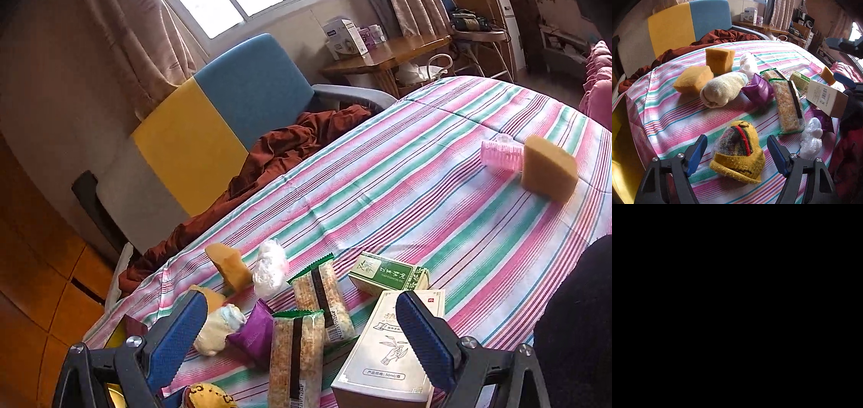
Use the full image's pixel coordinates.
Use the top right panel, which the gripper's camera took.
* **the striped tablecloth at pixel column 678, row 125 vs the surface at column 776, row 157 farther:** striped tablecloth at pixel column 678, row 125
* **est. distance the striped tablecloth at pixel column 678, row 125 to the green box at pixel column 800, row 80 (cm):** 28.8
* **relative depth the green box at pixel column 800, row 80 wrt the purple packet at pixel column 757, row 91 (cm):** 4.8
